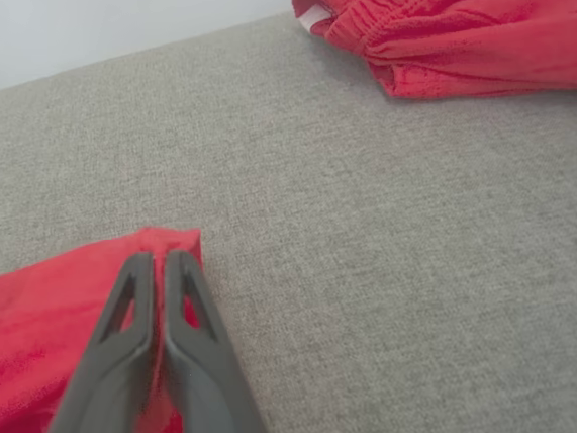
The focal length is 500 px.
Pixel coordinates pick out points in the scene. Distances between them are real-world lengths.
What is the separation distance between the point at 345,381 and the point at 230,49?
0.226 m

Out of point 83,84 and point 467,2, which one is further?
point 83,84

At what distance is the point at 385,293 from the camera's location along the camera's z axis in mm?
157

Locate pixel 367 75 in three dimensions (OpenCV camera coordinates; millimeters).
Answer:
(35, -66, 254)

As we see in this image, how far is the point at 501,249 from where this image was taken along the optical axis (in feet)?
0.553

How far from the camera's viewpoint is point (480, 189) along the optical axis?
0.619 feet

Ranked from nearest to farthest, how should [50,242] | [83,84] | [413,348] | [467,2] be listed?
[413,348] < [50,242] < [467,2] < [83,84]

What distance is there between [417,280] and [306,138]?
8.3 centimetres

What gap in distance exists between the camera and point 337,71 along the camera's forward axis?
10.24 inches

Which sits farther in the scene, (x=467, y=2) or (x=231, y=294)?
(x=467, y=2)

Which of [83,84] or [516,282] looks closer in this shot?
[516,282]

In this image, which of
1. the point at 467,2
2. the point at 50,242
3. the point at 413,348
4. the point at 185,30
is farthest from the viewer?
the point at 185,30

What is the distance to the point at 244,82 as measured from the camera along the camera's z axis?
262 mm

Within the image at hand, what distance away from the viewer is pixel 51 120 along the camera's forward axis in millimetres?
258

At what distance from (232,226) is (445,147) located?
0.087 metres

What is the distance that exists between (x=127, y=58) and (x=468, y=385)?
0.284m

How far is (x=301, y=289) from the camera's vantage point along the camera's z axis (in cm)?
15.8

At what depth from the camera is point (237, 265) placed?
0.166 meters

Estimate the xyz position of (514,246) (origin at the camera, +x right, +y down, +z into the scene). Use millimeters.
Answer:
(68, 10, 170)

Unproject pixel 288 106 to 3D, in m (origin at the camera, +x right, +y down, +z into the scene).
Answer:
(-0.001, -0.050, 0.238)

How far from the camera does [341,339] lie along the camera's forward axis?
0.145 meters

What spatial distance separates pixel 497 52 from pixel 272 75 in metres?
0.101

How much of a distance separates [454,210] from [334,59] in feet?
0.402
